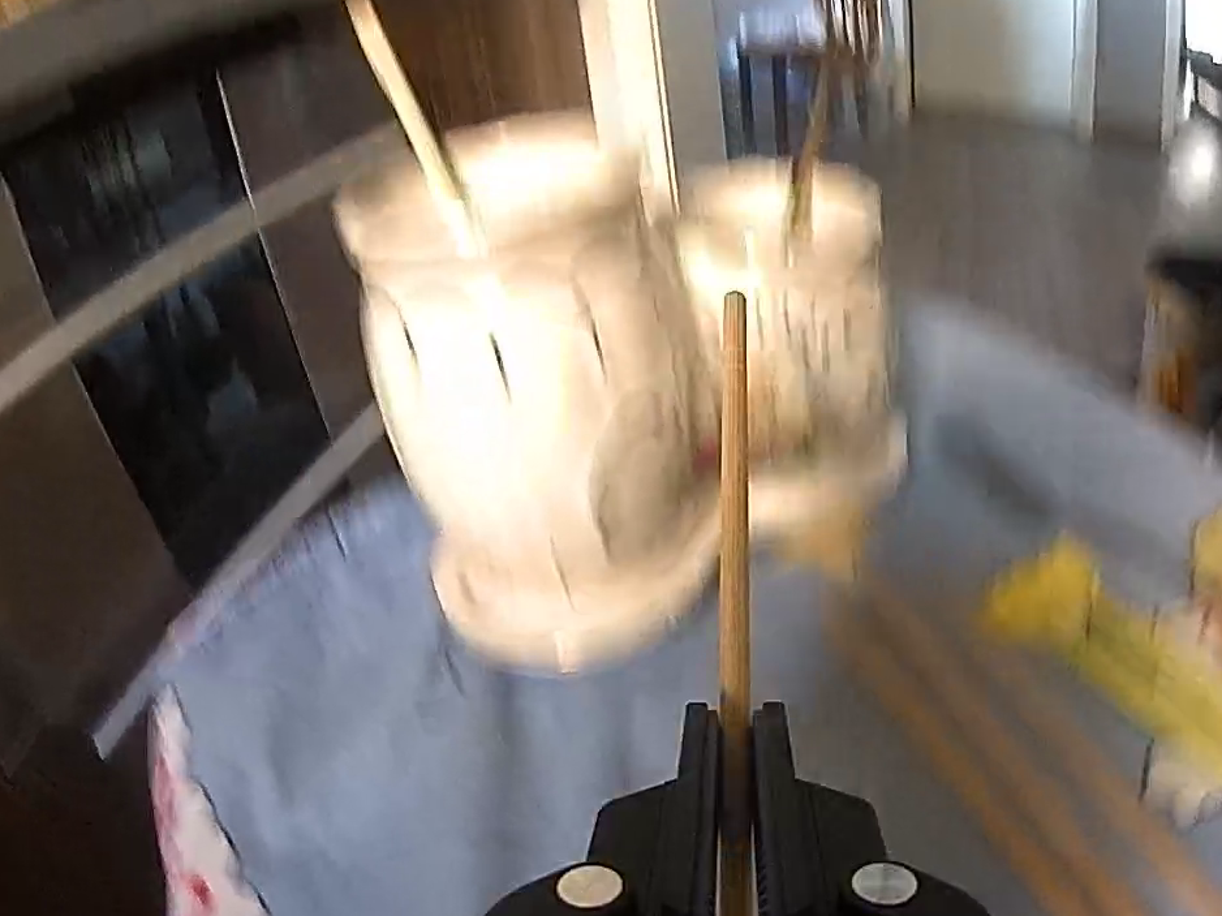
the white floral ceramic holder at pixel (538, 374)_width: 8.7 centimetres
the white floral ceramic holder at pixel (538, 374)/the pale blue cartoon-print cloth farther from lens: The pale blue cartoon-print cloth
